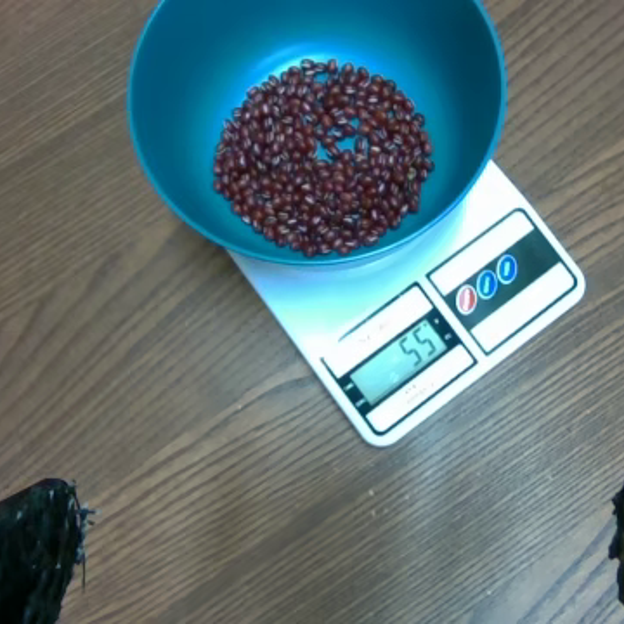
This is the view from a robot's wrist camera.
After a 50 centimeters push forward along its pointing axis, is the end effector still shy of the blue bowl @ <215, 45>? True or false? False.
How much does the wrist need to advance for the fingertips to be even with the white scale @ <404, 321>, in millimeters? 203 millimeters.
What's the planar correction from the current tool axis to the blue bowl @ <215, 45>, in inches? To center the blue bowl @ <215, 45> on the tool axis, the gripper moves 2.8 inches to the left and 2.7 inches up.
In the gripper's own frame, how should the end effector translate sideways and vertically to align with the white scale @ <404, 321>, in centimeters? It's 2.8 centimeters to the right and 6.7 centimeters down.
